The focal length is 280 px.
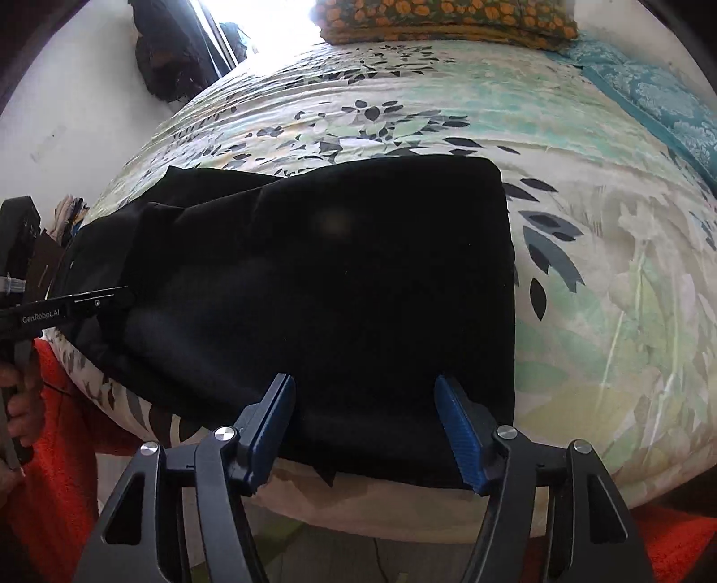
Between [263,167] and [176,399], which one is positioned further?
[263,167]

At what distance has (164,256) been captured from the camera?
0.176 meters

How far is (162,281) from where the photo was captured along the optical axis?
6.77 inches

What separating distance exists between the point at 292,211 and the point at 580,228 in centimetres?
19.5

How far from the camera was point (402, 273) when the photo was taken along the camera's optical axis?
131 millimetres

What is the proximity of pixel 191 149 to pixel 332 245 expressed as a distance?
45.0 centimetres

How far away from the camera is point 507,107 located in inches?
10.03

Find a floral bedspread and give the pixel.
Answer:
[604, 292]

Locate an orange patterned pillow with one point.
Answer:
(448, 17)

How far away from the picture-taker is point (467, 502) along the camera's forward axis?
98mm

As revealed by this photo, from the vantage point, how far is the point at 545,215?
0.154m

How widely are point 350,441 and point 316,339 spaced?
5.1 cm

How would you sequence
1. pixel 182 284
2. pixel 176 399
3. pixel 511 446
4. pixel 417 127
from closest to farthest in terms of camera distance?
pixel 511 446, pixel 176 399, pixel 182 284, pixel 417 127

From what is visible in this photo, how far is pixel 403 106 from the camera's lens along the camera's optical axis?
0.924ft

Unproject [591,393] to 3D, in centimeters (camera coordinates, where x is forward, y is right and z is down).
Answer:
(9.9, 11.6, 4.3)

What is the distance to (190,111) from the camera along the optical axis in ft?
1.929

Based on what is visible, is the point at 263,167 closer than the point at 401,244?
No

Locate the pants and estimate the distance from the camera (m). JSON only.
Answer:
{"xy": [336, 292], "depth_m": 0.137}

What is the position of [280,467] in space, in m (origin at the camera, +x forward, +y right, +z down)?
(0.119, -0.041, 0.080)

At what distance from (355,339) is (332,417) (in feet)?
0.122
